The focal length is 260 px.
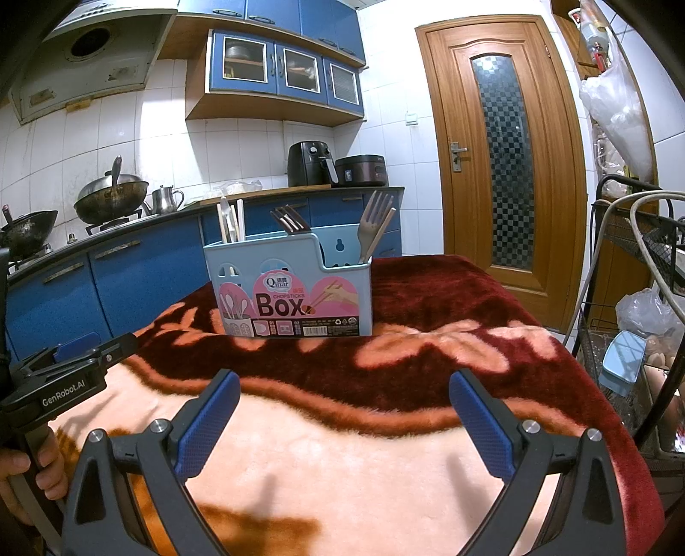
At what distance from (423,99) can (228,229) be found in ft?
5.04

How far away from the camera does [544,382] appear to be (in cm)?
15.6

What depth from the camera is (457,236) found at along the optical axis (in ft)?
4.63

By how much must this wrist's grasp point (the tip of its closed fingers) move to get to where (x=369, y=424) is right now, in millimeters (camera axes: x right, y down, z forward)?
(16, 48, 28)

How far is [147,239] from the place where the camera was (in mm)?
586

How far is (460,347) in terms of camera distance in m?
0.22

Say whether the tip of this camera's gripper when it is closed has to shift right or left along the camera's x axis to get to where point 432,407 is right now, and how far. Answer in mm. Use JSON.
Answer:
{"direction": "right", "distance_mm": 60}

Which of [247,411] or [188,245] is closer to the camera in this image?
[247,411]

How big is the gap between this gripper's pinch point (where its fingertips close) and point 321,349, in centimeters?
12.8

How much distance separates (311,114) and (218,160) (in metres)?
0.63

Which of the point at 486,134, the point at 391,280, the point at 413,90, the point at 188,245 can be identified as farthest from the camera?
the point at 413,90

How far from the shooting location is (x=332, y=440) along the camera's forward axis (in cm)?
14.7

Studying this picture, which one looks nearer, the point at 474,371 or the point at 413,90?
the point at 474,371

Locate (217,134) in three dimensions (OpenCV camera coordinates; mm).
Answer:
(-666, -860, 1074)

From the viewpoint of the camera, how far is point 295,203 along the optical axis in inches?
38.36

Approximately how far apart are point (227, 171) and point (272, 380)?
4.397ft

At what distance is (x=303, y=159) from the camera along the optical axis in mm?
1205

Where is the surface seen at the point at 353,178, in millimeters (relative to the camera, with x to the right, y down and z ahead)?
(61, -687, 1418)

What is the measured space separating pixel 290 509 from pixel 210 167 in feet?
4.68

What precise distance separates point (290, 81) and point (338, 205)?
0.74 metres

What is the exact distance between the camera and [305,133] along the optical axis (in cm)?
149.1

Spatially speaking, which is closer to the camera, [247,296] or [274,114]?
[247,296]

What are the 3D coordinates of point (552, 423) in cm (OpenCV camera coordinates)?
(14.1, 8.6, 11.9)

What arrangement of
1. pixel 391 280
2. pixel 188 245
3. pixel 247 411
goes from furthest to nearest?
pixel 188 245
pixel 391 280
pixel 247 411

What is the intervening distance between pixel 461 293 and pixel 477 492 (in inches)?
11.03

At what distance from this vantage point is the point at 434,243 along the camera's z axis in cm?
153.0

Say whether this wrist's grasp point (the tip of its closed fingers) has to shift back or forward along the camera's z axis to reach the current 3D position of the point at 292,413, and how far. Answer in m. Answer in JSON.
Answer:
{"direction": "forward", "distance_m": 0.045}
